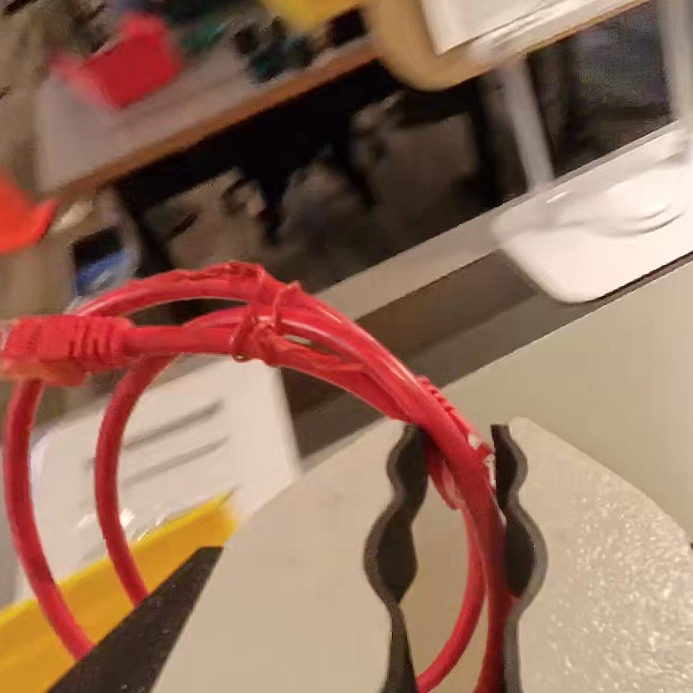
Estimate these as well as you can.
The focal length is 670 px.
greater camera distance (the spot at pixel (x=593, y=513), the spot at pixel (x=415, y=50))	the spot at pixel (x=415, y=50)
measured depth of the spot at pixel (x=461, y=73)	55 cm
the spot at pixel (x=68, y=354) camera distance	17 cm
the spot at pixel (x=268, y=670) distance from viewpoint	7 cm
